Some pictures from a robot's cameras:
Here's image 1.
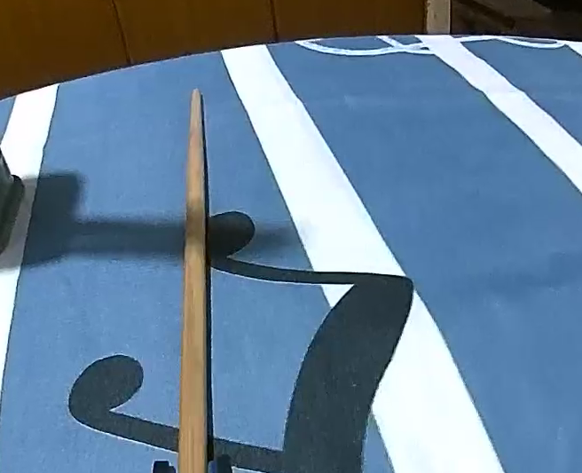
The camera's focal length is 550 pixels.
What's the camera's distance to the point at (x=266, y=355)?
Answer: 154 millimetres
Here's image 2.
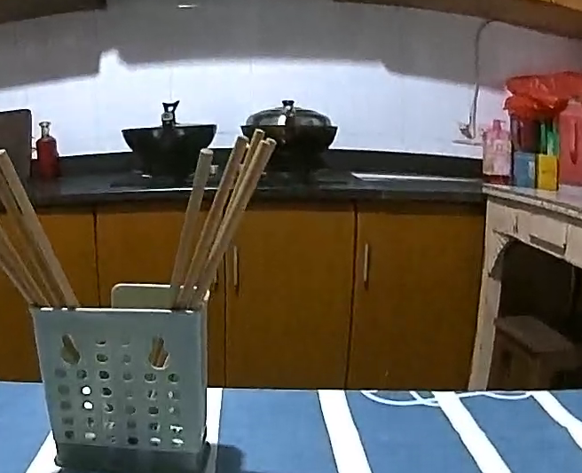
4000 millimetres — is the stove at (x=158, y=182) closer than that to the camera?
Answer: yep
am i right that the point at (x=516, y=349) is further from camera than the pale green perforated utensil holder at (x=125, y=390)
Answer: yep
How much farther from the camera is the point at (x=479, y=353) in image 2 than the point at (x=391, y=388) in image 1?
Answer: 1461 millimetres
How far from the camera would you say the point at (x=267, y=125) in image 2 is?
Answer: 1756 millimetres
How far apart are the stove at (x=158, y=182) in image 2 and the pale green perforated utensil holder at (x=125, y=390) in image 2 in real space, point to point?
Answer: 1330 millimetres
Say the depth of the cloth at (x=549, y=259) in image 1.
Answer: 184 millimetres
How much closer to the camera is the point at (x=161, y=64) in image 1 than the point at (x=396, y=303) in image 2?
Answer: 1316 millimetres
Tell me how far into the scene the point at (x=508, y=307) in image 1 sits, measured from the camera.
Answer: 167 millimetres
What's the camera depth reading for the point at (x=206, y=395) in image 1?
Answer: 140 millimetres
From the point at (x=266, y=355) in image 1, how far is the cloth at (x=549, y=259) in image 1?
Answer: 110 millimetres
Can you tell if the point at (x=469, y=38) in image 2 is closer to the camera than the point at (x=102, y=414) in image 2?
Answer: nope
